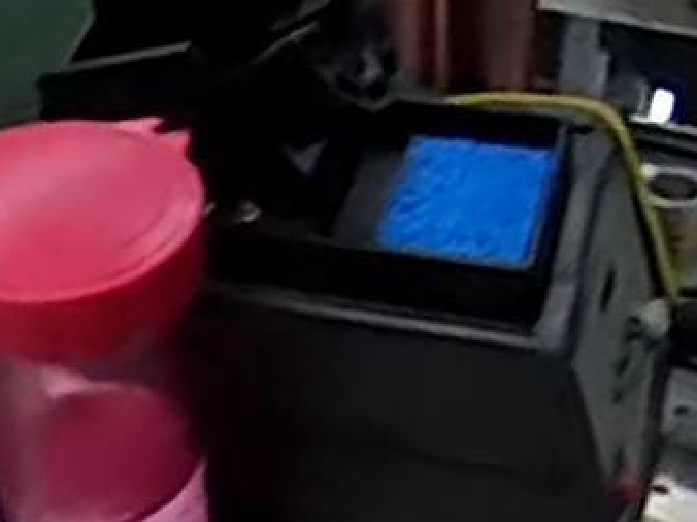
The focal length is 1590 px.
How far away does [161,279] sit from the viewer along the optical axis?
0.366 m

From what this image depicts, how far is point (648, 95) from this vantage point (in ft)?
3.194

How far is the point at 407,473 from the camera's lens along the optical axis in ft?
1.592

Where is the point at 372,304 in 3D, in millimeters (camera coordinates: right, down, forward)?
(7, 12, 451)

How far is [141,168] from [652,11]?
481 mm

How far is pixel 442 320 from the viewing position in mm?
447

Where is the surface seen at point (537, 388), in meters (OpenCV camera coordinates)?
(0.052, 0.036, 0.450)

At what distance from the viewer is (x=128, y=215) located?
1.241 ft

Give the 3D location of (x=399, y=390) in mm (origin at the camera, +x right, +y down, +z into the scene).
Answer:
(15, 38, 465)

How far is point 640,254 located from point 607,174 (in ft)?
0.106

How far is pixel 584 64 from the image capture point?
2.993 feet

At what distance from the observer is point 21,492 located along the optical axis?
1.423 ft

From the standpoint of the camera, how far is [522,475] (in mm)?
473

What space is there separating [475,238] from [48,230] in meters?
0.132

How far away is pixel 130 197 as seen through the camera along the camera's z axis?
38.2 centimetres
